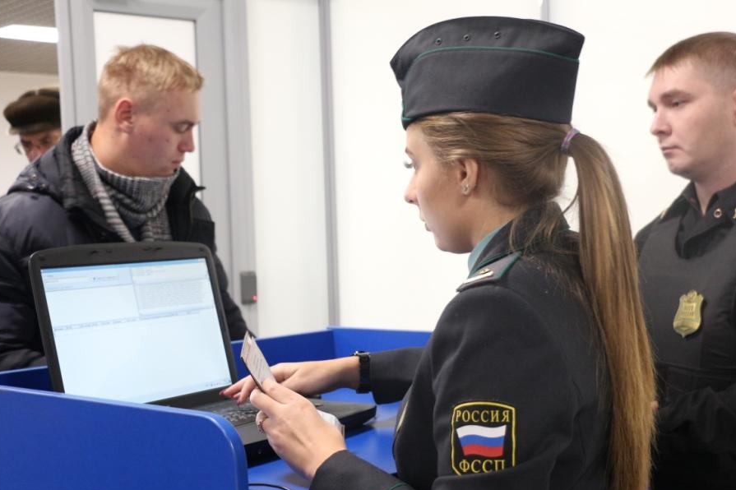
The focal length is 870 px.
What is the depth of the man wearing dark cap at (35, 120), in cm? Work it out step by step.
Edges: (32, 89), (32, 161)
Actual size ≈ 25.0 cm
Apparent size = 161 - 89 = 72 px
Distance = focal length * actual size / apparent size = 870 * 25.0 / 72 = 302.1 cm
